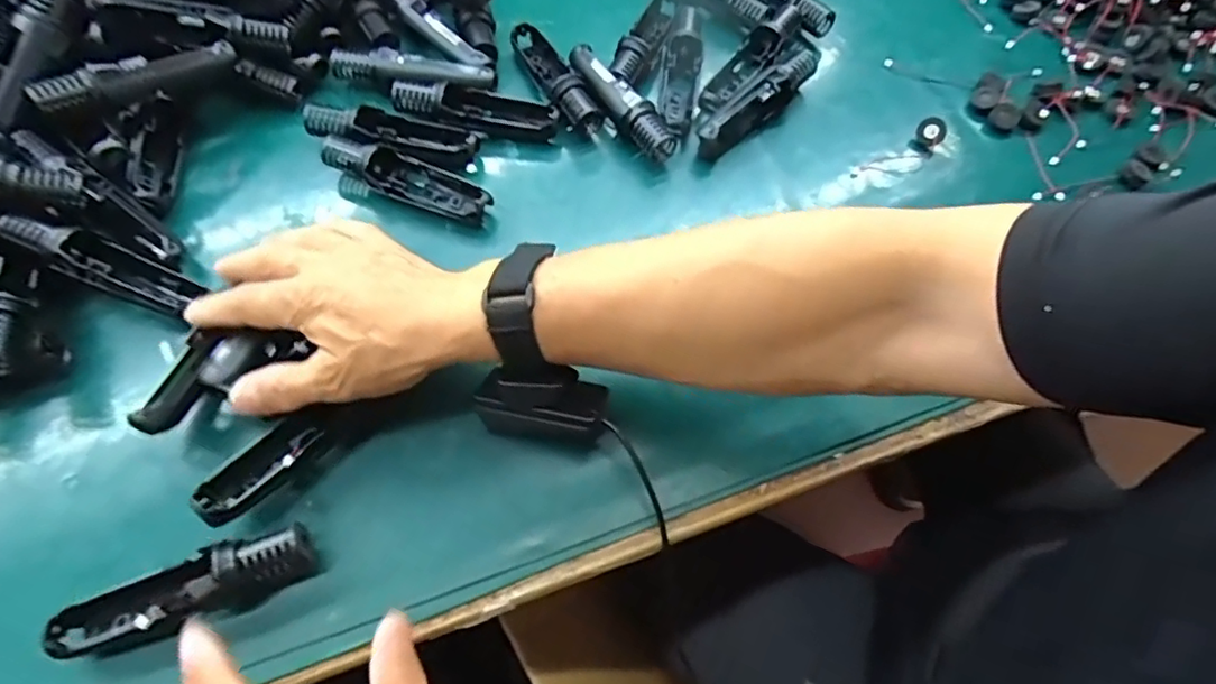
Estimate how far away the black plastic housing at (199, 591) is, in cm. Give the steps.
Opposite edges: (43, 642), (316, 549)
Real span ~ 14.7 cm
Span in the image = sqrt((316 - 43)**2 + (642 - 549)**2) = 288 px
Focal length ~ 660 px
Depth = focal length * real span / span in the image = 660 * 14.7 / 288 = 33.7 cm
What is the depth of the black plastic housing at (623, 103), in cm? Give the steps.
Opposite edges: (568, 57), (674, 152)
Real span ~ 10.7 cm
Span in the image = sqrt((674 - 568)**2 + (152 - 57)**2) = 142 px
Depth = focal length * real span / span in the image = 660 * 10.7 / 142 = 49.7 cm
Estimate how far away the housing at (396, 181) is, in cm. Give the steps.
Opposite edges: (320, 158), (493, 201)
Real span ~ 12.4 cm
Span in the image = sqrt((493 - 320)**2 + (201 - 158)**2) = 178 px
Depth = focal length * real span / span in the image = 660 * 12.4 / 178 = 46.0 cm
